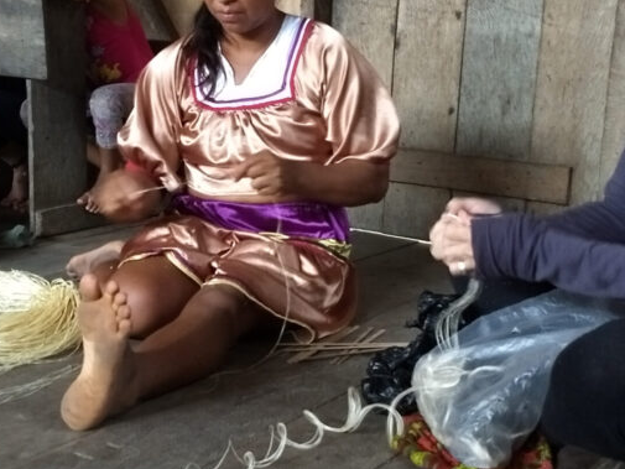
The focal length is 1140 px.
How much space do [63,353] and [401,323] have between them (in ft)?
2.47

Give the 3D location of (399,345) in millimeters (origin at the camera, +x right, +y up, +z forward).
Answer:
(176, -226, 2321)

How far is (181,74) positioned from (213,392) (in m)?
0.76

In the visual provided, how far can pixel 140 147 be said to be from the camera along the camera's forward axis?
8.24ft

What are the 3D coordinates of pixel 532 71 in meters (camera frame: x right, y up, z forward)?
(0.63, 0.47, 3.28)

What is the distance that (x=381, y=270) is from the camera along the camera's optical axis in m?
3.14

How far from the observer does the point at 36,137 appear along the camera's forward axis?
3.37 m

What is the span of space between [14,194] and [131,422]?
229 cm

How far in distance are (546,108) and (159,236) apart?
1.35 meters

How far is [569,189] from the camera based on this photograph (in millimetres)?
3270

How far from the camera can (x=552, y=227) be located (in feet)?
5.53

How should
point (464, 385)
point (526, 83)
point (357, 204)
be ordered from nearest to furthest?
point (464, 385), point (357, 204), point (526, 83)

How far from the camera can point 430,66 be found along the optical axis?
3.47m

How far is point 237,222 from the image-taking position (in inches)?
96.5

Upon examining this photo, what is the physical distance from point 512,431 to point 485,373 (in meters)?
0.10

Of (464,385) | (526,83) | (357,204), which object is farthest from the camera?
(526,83)

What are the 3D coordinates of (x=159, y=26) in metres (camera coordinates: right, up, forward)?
(-0.56, 0.76, 4.19)

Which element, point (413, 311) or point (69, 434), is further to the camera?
point (413, 311)

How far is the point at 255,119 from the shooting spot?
2404mm

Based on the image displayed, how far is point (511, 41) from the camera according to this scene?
3.31 meters

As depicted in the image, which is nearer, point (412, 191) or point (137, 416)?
point (137, 416)

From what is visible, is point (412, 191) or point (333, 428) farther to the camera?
point (412, 191)

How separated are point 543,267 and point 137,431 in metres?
0.73
